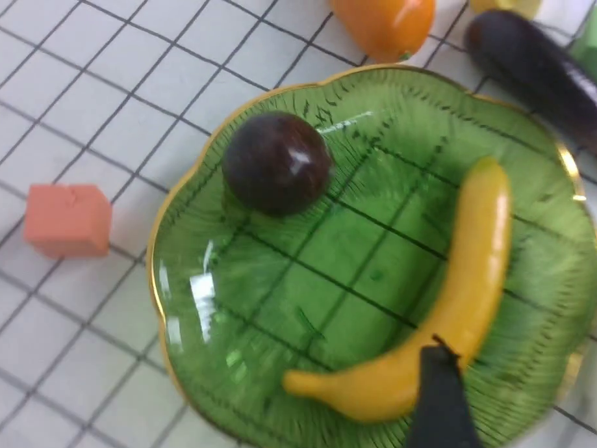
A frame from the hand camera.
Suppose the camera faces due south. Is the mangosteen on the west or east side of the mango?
east

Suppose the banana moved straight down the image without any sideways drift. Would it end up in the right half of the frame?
yes

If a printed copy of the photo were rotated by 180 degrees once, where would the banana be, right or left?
left

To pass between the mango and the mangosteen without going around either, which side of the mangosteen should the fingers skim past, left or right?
right

